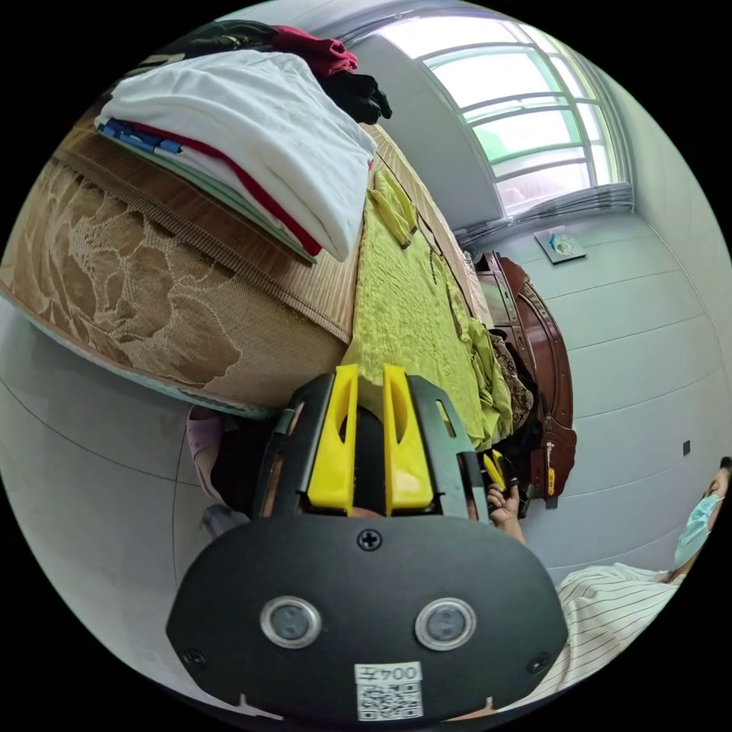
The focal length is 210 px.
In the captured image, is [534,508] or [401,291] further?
[534,508]

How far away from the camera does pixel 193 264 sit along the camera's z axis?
144 millimetres

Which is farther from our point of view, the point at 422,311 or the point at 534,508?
the point at 534,508

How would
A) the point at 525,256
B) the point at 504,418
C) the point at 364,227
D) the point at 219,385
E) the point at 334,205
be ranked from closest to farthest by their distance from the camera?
the point at 334,205
the point at 219,385
the point at 364,227
the point at 504,418
the point at 525,256

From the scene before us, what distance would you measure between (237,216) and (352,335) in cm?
19.8

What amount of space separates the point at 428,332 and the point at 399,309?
0.485ft

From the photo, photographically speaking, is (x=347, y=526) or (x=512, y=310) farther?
(x=512, y=310)

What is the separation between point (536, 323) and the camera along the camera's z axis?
1936 mm

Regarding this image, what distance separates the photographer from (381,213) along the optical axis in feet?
1.508

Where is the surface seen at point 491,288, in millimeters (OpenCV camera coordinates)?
(1506, -1033, 2258)

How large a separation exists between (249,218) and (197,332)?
5.23 inches

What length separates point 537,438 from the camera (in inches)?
48.07

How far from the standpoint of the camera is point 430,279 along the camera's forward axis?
2.291 ft

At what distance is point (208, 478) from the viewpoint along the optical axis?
558 millimetres

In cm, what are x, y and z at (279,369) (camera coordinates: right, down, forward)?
(-11.0, -0.5, 25.5)

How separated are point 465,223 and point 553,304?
1.732 m

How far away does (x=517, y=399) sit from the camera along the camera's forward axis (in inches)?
46.97

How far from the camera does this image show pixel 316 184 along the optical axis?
151mm

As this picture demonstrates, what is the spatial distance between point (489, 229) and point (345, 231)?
3574 millimetres

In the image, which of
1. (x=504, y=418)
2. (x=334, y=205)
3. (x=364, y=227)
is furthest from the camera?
(x=504, y=418)

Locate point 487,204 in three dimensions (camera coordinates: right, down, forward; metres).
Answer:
(1.718, -2.418, 2.231)

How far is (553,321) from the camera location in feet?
5.987

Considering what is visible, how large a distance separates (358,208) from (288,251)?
109 millimetres
